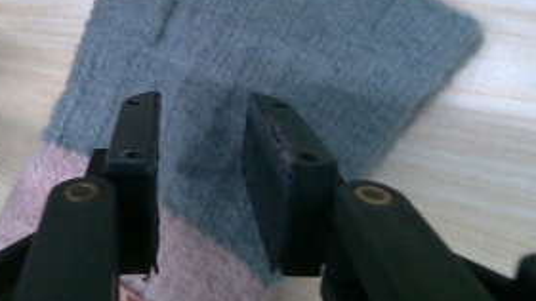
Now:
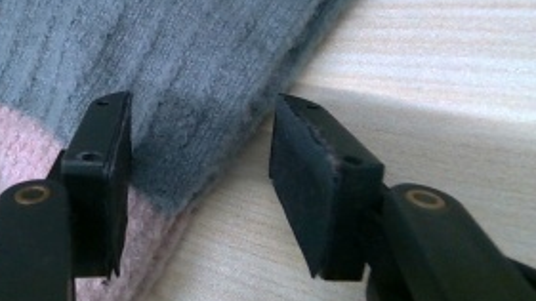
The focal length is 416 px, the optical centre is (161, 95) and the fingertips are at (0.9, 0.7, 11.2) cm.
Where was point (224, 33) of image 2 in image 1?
[329, 123]
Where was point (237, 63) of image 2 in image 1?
[340, 154]
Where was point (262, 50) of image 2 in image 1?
[364, 145]
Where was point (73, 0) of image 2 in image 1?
[177, 68]
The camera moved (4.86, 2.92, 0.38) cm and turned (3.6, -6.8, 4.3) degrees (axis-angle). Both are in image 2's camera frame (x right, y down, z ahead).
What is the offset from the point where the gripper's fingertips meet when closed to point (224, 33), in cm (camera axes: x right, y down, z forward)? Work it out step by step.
In image 1: (329, 123)
Lens distortion: small
Corrected for the turn = (329, 123) rotated by (-3.6, 6.8, -4.3) degrees = (394, 136)
Shift in x = 394 - 224 = 170 px
Pixels from centre = 394 - 161 = 233 px
Depth = (focal length * move right - pixels from centre * move ahead) / shift = (416 * 4.86 - 233 * 0.38) / 170 = (2021.76 - 88.54) / 170 = 1933.22 / 170 = 11.4 cm
Right of the camera = (x - centre x) * depth / focal length = (224 - 161) * 11.4 / 416 = 1.7 cm
Down from the camera = (y - centre y) * depth / focal length = (33 - 95) * 11.4 / 416 = -1.7 cm
From the fingertips = (right, down, depth) - fingertips = (1.7, -1.7, 11.4) - (0.9, 0.7, 11.2) = (0.8, -2.4, 0.2) cm
Is that point where the fingertips would close? no
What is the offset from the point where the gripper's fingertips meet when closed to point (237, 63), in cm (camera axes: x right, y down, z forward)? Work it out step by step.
In image 1: (340, 154)
Lens distortion: small
Corrected for the turn = (340, 154) rotated by (-3.6, 6.8, -4.3) degrees = (410, 169)
Shift in x = 410 - 237 = 173 px
Pixels from centre = 410 - 161 = 249 px
Depth = (focal length * move right - pixels from centre * move ahead) / shift = (416 * 4.86 - 249 * 0.38) / 173 = (2021.76 - 94.62) / 173 = 1927.14 / 173 = 11.1 cm
Right of the camera = (x - centre x) * depth / focal length = (237 - 161) * 11.1 / 416 = 2.0 cm
Down from the camera = (y - centre y) * depth / focal length = (63 - 95) * 11.1 / 416 = -0.9 cm
From the fingertips = (right, down, depth) - fingertips = (2.0, -0.9, 11.1) - (0.9, 0.7, 11.2) = (1.1, -1.6, -0.1) cm
Is that point where the fingertips would close? maybe
